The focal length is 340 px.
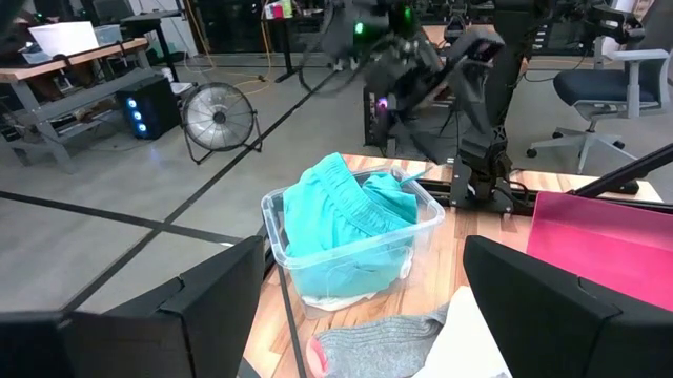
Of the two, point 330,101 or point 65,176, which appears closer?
point 65,176

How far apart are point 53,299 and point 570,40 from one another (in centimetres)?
298.0

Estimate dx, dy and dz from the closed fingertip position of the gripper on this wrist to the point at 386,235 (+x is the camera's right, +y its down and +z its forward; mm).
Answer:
(55, 40, 353)

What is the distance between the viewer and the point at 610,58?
1.812 metres

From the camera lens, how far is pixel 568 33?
1.786 m

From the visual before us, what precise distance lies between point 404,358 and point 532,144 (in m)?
2.509

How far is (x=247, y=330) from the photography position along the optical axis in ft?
0.299

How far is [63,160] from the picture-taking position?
2.819 metres

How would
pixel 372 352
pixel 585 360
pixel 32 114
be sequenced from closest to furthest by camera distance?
1. pixel 585 360
2. pixel 372 352
3. pixel 32 114

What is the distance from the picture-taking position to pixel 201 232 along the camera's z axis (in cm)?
206.4

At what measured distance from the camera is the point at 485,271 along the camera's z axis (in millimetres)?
94

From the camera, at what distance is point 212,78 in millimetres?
4691

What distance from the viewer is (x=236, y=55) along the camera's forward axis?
5216mm

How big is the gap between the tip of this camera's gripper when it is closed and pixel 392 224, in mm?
415

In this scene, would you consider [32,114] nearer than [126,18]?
Yes

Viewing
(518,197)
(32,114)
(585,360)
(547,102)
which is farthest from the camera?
(547,102)

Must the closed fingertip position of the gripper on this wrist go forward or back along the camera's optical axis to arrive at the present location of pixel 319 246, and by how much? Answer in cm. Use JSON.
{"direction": "forward", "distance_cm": 38.4}

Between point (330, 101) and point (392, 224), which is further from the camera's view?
point (330, 101)

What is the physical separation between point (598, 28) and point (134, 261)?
2636 mm

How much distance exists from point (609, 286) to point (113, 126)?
14.137 ft

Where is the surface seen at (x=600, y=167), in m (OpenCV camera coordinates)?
(1.755, -0.168, 2.255)

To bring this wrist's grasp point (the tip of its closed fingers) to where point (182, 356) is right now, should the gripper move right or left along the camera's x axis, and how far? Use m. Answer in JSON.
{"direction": "left", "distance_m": 0.037}

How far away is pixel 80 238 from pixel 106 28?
211.2 cm

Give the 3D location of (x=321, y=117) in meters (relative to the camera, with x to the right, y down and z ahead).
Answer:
(-0.176, -0.764, 3.448)

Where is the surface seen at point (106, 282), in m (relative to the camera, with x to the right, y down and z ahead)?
(-1.216, 0.475, 1.769)

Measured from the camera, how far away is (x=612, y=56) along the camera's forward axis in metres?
1.794

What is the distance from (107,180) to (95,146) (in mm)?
837
